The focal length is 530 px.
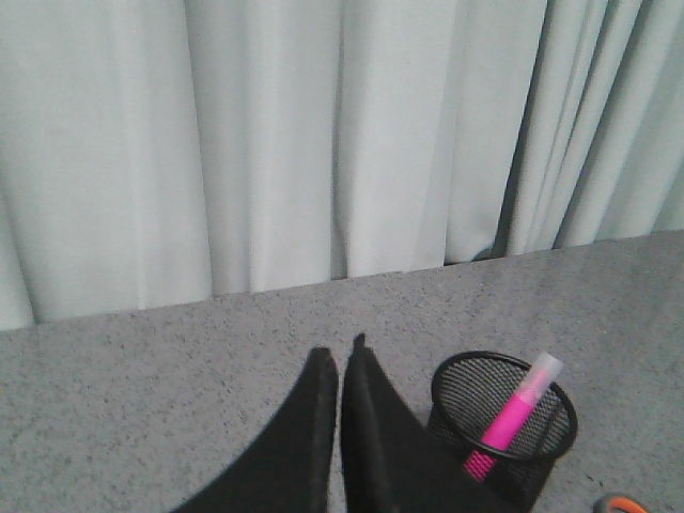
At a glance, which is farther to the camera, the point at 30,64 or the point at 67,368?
the point at 67,368

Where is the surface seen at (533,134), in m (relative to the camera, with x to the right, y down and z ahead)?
(0.228, -0.121, 0.631)

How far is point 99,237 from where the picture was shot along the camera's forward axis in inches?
19.08

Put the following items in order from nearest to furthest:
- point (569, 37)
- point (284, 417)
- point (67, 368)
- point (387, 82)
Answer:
1. point (284, 417)
2. point (67, 368)
3. point (387, 82)
4. point (569, 37)

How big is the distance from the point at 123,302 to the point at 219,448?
7.98 inches

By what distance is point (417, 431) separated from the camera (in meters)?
0.08

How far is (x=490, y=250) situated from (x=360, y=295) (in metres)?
0.24

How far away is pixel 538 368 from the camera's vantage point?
0.34 meters

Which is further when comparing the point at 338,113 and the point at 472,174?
the point at 472,174

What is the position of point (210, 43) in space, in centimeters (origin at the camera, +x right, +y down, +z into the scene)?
(-11.1, -16.1, 44.5)

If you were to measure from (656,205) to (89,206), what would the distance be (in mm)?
753

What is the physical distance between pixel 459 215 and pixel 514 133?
0.392ft

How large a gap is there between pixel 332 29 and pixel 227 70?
0.10 m

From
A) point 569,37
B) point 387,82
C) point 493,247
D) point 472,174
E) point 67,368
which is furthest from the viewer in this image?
point 493,247

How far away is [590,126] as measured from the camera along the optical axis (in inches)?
26.19

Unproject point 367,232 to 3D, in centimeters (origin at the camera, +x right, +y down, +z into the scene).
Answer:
(2.7, -0.3, 58.6)

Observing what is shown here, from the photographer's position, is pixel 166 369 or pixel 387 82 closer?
pixel 166 369

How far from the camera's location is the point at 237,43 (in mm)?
453

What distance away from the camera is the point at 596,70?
629 mm

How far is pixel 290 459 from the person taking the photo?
71mm

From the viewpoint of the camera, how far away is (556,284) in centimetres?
64.4

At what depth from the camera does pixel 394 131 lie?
0.53 meters

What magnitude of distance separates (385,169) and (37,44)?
31.9cm
